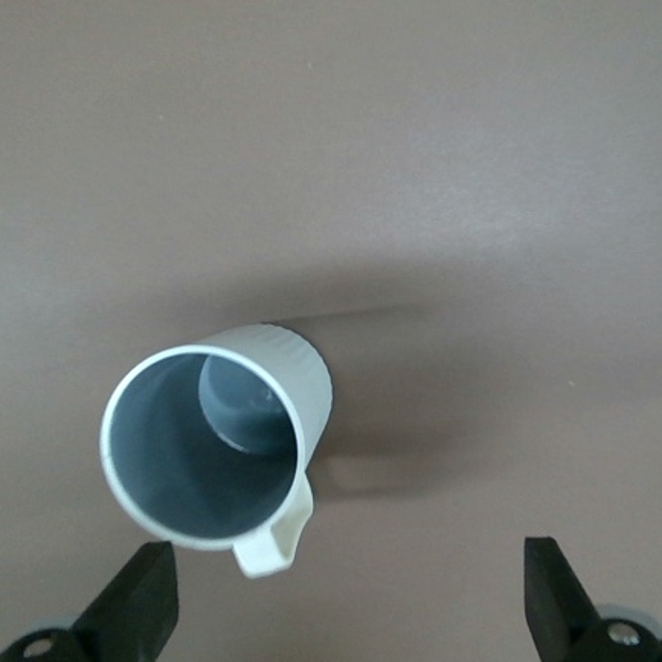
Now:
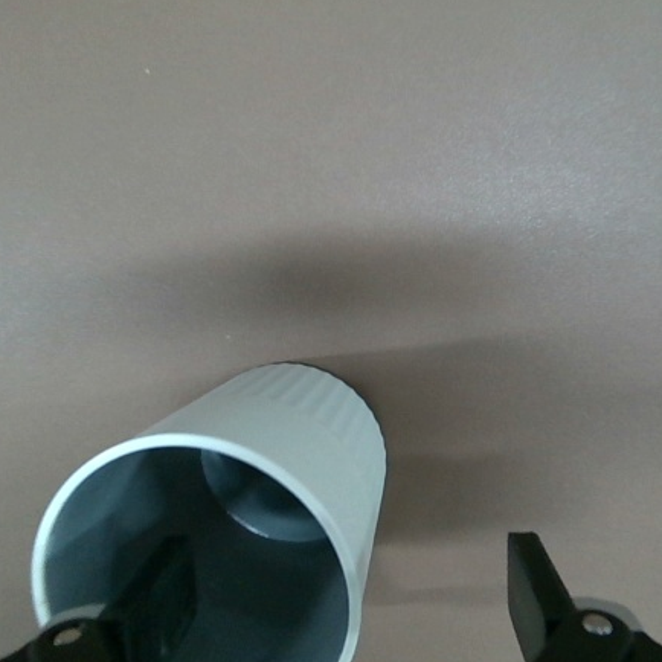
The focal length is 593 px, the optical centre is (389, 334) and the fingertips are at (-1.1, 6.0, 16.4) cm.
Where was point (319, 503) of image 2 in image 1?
[281, 389]
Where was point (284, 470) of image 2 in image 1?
[259, 367]
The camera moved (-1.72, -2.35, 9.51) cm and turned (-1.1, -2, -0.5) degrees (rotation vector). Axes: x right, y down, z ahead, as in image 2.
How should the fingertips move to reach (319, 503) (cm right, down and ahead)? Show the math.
Same point in image 1: (281, 389)
Lens distortion: small
Without the rotation = (281, 389) rotated by (1.1, 2, 0.5) degrees = (302, 376)
Shift in y = 376 - 503 = -127 px
Pixels from centre = 376 - 334 = 42 px
Depth = (focal length * move down - pixels from centre * move ahead) / shift = (593 * (-2.35) - 42 * 9.51) / (-127) = (-1393.55 - 399.42) / (-127) = -1792.97 / (-127) = 14.1 cm
Right of the camera = (x - centre x) * depth / focal length = (319 - 389) * 14.1 / 593 = -1.7 cm
Down from the camera = (y - centre y) * depth / focal length = (503 - 334) * 14.1 / 593 = 4.0 cm
From the fingertips = (right, down, depth) - fingertips = (-1.7, 4.0, 14.1) - (-1.1, 6.0, 16.4) = (-0.6, -2.0, -2.3) cm
Would closing now pinch that exact spot? no
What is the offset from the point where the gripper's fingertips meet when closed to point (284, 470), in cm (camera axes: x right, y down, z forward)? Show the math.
Same point in image 1: (259, 367)
Lens distortion: small
Without the rotation = (259, 367) rotated by (1.1, 2, 0.5) degrees = (280, 354)
Shift in y = 354 - 470 = -116 px
Pixels from centre = 354 - 334 = 20 px
Depth = (focal length * move down - pixels from centre * move ahead) / shift = (593 * (-2.35) - 20 * 9.51) / (-116) = (-1393.55 - 190.2) / (-116) = -1583.75 / (-116) = 13.7 cm
Right of the camera = (x - centre x) * depth / focal length = (284 - 389) * 13.7 / 593 = -2.4 cm
Down from the camera = (y - centre y) * depth / focal length = (470 - 334) * 13.7 / 593 = 3.1 cm
From the fingertips = (right, down, depth) - fingertips = (-2.4, 3.1, 13.7) - (-1.1, 6.0, 16.4) = (-1.3, -2.9, -2.7) cm
Would closing now pinch that exact spot? no
